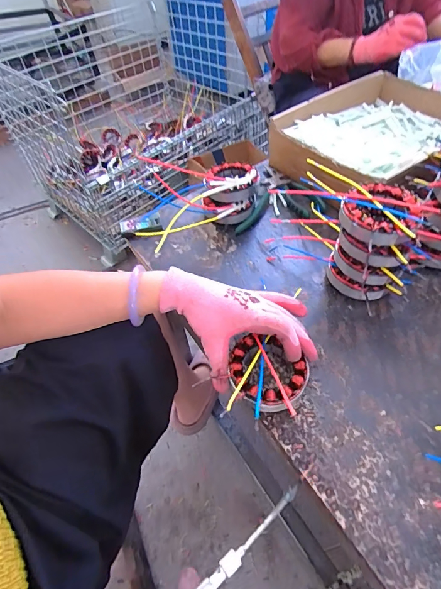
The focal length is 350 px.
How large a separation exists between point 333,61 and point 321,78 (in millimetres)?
48

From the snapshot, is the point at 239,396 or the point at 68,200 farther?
the point at 68,200

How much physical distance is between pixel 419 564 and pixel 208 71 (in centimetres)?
158.9

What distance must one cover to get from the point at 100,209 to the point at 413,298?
3.042 ft

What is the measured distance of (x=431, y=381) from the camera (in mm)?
402

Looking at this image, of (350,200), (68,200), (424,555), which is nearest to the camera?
(424,555)

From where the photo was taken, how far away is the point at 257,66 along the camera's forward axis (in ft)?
3.776

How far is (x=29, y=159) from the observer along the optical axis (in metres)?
1.378

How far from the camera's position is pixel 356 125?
66.9 centimetres

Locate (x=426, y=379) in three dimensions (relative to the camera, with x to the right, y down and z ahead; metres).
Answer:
(0.234, 0.096, 0.403)

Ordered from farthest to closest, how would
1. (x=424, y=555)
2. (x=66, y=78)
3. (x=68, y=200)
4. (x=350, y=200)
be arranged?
(x=66, y=78) > (x=68, y=200) > (x=350, y=200) > (x=424, y=555)

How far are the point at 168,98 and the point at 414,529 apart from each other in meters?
1.876

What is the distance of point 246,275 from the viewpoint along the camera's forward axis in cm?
50.9

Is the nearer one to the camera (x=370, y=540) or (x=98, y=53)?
(x=370, y=540)

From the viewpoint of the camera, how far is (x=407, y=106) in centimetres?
68.3

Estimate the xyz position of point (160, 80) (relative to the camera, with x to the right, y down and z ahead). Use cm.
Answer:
(-28.9, -103.8, 166.3)

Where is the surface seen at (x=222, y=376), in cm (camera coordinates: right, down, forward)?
(0.3, 8.8, 38.6)

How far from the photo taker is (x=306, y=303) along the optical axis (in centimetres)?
47.6

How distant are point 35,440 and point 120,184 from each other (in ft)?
2.825

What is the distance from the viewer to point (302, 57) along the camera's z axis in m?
0.929

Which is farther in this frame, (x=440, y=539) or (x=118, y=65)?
(x=118, y=65)

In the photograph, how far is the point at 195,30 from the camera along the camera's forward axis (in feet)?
4.313

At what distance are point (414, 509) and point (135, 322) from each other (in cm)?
32.9
